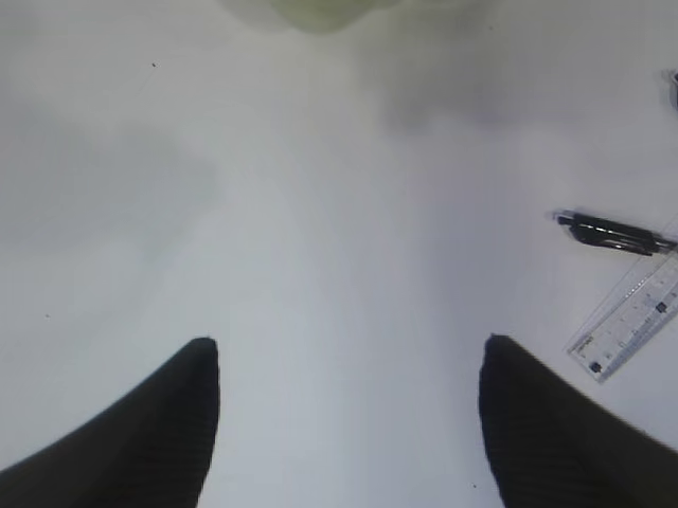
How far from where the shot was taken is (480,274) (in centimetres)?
30.5

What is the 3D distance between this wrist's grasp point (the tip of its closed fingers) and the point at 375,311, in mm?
187

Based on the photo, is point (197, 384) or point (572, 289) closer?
point (197, 384)

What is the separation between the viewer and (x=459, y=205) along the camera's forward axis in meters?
0.303

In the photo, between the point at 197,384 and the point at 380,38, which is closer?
the point at 197,384

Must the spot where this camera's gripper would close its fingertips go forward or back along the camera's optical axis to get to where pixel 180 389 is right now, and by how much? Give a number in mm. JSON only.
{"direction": "back", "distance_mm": 25}

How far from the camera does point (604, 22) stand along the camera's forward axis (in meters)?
0.298

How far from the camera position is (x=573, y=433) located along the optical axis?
0.259 ft

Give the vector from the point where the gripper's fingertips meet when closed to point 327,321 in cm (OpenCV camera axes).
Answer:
(-0.9, 1.8, 18.6)

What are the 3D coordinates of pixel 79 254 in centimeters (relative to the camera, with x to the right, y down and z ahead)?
(-15.1, 1.0, 30.6)

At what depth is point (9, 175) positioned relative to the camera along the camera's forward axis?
0.998 ft

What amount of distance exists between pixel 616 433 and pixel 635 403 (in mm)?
272

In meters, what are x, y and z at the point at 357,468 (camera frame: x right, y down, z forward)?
(0.011, 0.137, 0.310)

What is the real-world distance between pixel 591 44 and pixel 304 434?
279 millimetres

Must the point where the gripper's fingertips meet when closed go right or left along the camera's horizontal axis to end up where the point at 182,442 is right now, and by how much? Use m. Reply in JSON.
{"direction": "left", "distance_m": 0.031}

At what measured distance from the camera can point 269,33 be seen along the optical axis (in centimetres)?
30.0

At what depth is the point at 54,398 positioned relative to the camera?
12.17 inches

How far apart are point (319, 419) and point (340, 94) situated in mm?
191

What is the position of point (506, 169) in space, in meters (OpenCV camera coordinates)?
(0.097, -0.039, 0.302)

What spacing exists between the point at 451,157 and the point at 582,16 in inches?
4.22

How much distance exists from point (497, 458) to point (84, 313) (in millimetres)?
270

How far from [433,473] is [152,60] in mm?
291

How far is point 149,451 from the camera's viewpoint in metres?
0.083

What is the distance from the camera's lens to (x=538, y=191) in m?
0.303

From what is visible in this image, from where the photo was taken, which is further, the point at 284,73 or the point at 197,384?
the point at 284,73
